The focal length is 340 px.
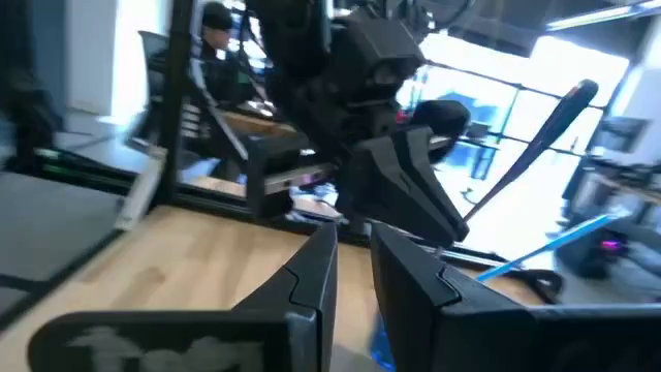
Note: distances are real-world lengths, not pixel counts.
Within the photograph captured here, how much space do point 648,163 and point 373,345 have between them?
4.008m

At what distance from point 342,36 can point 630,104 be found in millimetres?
5135

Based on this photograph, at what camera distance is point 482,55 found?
13.950 ft

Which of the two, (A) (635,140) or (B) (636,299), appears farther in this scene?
(A) (635,140)

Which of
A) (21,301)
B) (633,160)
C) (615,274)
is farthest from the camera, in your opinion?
(633,160)

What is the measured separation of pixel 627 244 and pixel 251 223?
3477mm

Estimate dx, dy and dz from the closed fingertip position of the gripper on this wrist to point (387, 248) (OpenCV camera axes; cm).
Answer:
(0.5, -0.2, -2.3)

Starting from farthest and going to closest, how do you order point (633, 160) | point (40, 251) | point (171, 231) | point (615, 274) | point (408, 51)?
point (633, 160), point (615, 274), point (171, 231), point (40, 251), point (408, 51)

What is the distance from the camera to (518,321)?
0.130 feet

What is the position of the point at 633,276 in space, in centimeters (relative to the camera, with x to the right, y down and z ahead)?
(272.3, 83.9, 297.0)

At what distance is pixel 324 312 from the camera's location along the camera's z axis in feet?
0.213

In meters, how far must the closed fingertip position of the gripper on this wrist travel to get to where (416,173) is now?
0.113

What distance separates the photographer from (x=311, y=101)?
0.248m

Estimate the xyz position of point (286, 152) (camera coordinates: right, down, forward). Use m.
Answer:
(-0.024, -0.017, 0.192)

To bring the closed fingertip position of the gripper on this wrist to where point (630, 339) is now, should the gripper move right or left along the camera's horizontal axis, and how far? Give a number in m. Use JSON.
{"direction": "right", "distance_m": 0.021}

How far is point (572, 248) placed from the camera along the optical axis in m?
2.976

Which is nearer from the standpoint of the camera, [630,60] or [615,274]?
[615,274]

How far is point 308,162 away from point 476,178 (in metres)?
4.761

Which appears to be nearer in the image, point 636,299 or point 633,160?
point 636,299

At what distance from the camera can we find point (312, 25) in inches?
9.11

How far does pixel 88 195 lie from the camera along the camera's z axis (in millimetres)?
582

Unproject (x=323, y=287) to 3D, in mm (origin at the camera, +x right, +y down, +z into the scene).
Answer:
(-1, 21, 66)

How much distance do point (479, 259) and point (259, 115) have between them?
1.314 metres

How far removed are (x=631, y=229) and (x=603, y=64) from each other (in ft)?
8.169

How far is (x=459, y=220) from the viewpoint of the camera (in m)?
0.197

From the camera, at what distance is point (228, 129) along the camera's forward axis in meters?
0.589

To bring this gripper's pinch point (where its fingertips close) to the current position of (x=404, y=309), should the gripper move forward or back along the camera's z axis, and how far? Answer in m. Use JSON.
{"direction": "back", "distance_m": 0.032}
